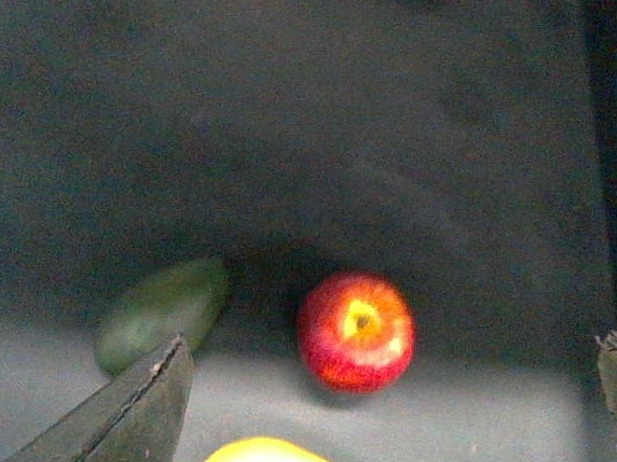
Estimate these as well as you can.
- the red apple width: 8 centimetres.
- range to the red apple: 33 centimetres.
